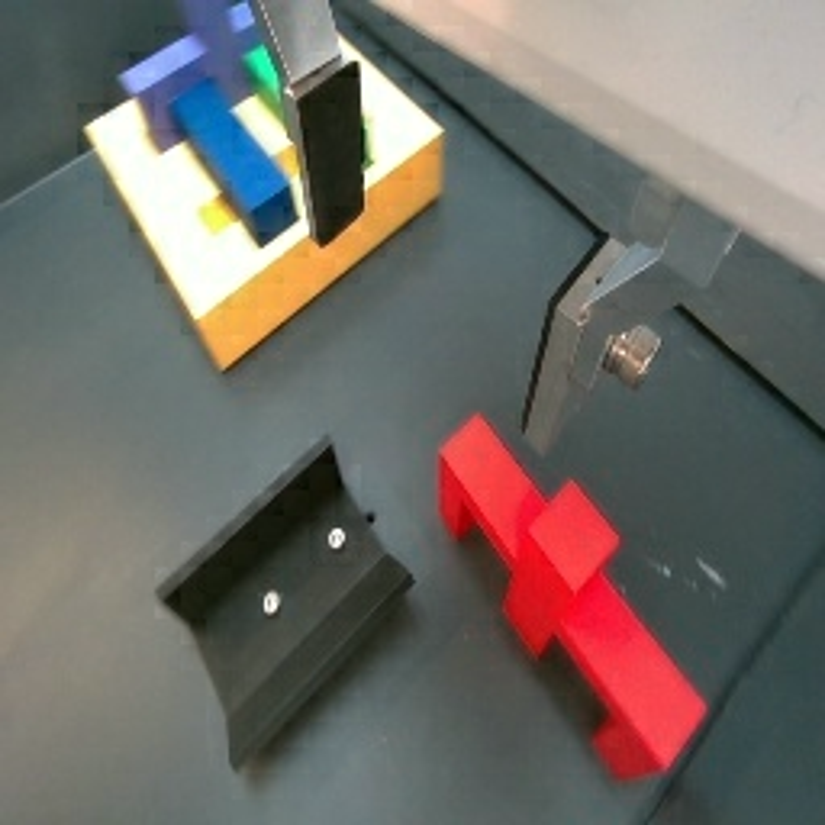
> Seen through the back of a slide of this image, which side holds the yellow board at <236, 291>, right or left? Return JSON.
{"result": "right"}
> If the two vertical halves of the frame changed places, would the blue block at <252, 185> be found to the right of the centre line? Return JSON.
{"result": "yes"}
